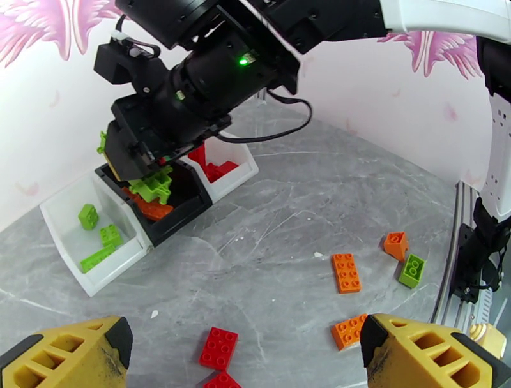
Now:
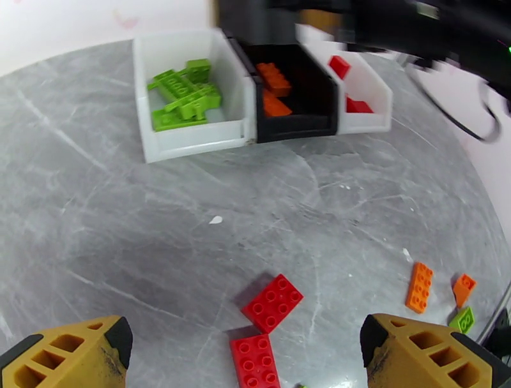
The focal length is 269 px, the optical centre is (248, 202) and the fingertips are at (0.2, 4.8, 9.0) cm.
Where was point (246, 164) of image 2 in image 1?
[158, 264]
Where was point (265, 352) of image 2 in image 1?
[229, 383]
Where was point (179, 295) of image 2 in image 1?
[155, 374]
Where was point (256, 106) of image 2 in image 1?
[139, 222]
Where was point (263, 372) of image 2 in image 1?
out of view
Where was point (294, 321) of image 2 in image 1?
[245, 353]
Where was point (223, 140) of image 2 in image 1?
[131, 257]
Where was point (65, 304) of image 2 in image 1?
out of view
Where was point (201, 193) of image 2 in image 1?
[136, 300]
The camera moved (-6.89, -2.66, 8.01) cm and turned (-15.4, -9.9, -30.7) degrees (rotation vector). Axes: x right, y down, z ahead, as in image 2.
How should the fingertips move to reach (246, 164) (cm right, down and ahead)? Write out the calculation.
Same point in image 1: (158, 264)
Lens distortion: too large to triangulate
Depth by eye ≈ 31.0 cm
Right of the camera = (x - centre x) * depth / focal length = (246 - 248) * 31.0 / 269 = -0.2 cm
Down from the camera = (y - centre y) * depth / focal length = (164 - 202) * 31.0 / 269 = -4.4 cm
From the fingertips = (right, down, depth) - fingertips = (-0.2, -4.4, 31.0) - (0.2, 4.8, 9.0) = (-0.4, -9.2, 22.0) cm
Would the fingertips close on that exact spot? no
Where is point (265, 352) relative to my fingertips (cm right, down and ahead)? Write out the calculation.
Same point in image 1: (229, 383)
Lens distortion: too large to triangulate
Depth by eye ≈ 20.0 cm
Right of the camera ≈ 1.4 cm
Down from the camera ≈ 12.7 cm
From the fingertips = (right, down, depth) - fingertips = (1.4, 12.7, 20.0) - (0.2, 4.8, 9.0) = (1.2, 7.9, 11.0) cm
Would the fingertips close on that exact spot? no
